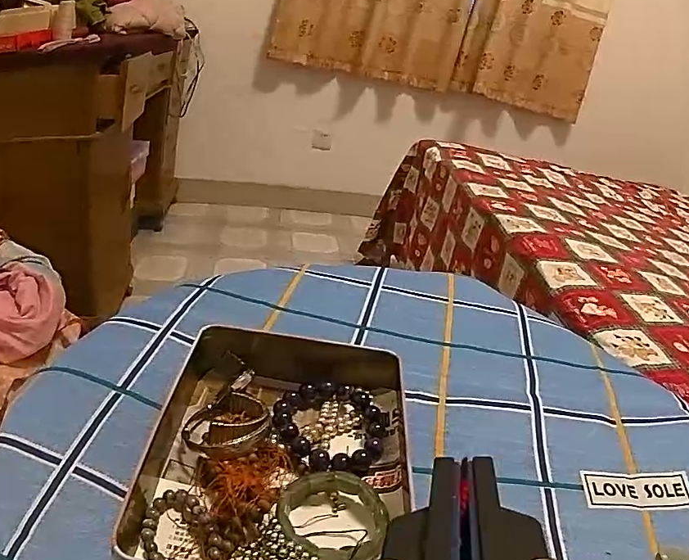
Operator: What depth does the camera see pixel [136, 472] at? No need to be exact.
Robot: 23 centimetres.
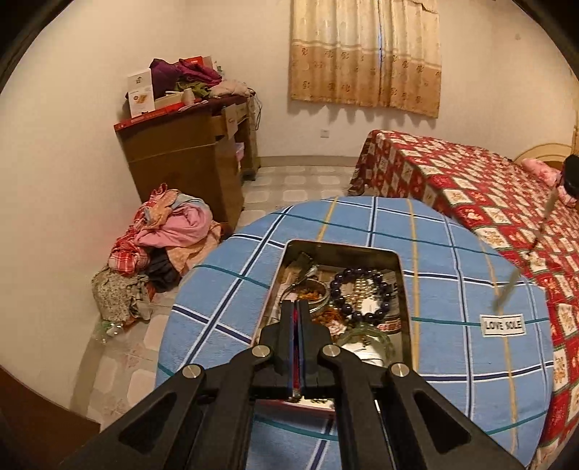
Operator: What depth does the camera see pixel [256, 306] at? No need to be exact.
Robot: 26 centimetres.
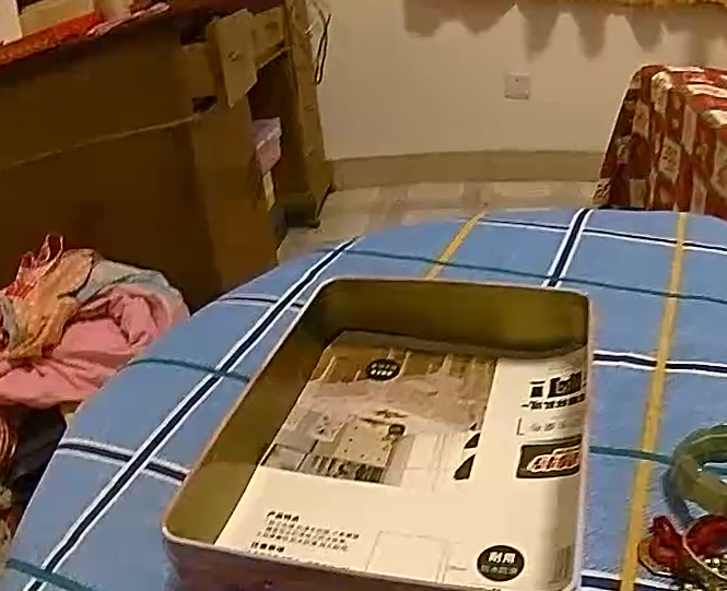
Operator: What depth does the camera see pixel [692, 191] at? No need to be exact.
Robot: 101 centimetres.
